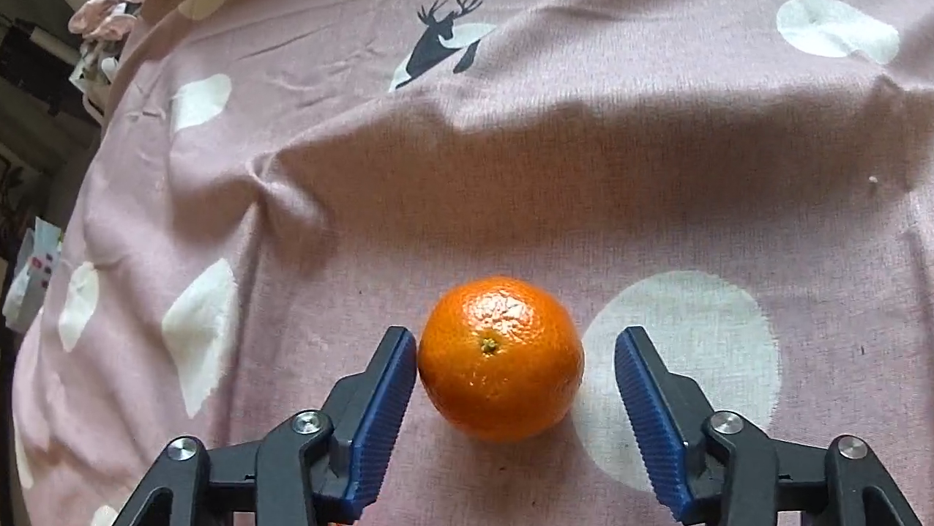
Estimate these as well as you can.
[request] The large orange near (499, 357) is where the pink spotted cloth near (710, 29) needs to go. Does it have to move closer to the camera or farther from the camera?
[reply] closer
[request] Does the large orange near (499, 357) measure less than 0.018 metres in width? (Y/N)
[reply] N
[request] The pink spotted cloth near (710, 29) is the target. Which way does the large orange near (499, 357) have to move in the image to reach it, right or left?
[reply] right
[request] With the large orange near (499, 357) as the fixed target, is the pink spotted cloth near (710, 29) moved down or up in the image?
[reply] down
